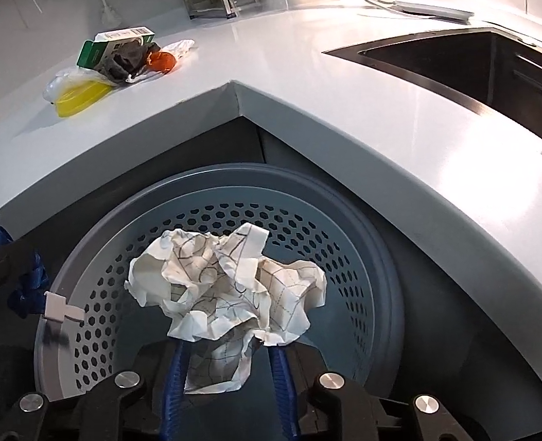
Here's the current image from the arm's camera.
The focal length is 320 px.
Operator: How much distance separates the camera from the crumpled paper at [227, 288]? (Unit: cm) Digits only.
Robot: 9.8
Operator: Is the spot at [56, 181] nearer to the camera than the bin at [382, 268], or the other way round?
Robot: bin at [382, 268]
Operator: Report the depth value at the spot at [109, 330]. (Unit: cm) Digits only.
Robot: 26.7
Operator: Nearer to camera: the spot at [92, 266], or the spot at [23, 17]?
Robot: spot at [92, 266]
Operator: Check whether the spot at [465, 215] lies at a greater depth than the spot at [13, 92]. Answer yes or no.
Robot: no
